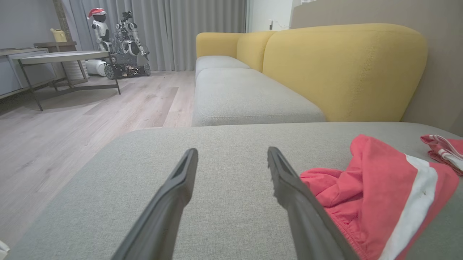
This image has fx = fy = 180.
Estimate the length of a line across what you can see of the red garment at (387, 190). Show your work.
Physical size ≈ 14.1 cm
Edges: (352, 142), (420, 233)
Size in pixels = √((420 − 352)² + (233 − 142)²) = 114 px
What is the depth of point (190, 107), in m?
1.712
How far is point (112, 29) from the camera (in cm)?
306.6
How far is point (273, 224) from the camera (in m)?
0.239
